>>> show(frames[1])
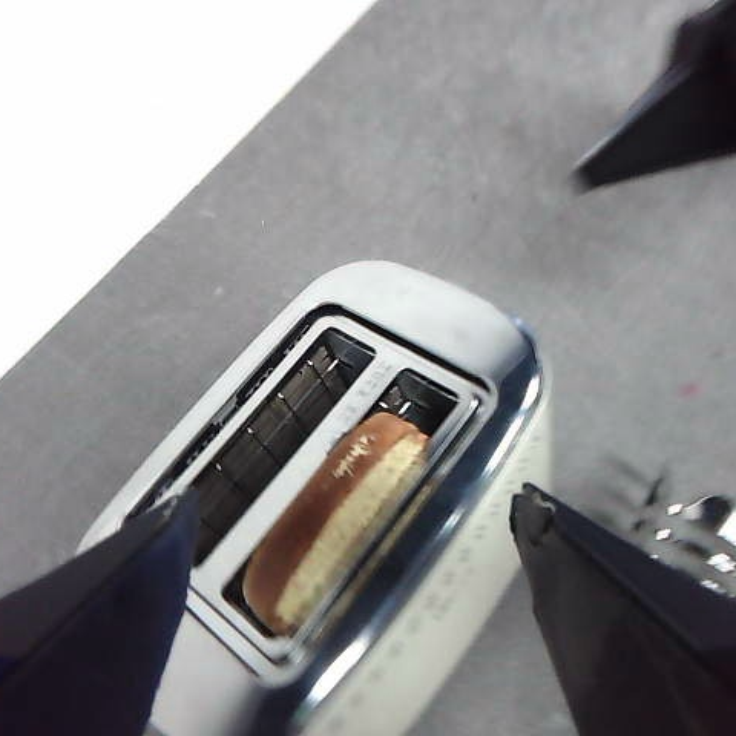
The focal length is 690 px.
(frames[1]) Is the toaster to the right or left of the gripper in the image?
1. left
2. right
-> 2
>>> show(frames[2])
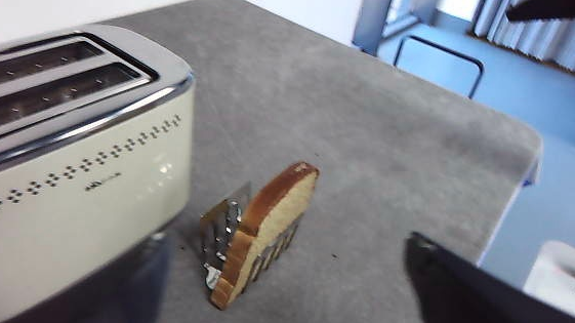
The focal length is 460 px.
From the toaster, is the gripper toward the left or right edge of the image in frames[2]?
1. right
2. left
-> 1
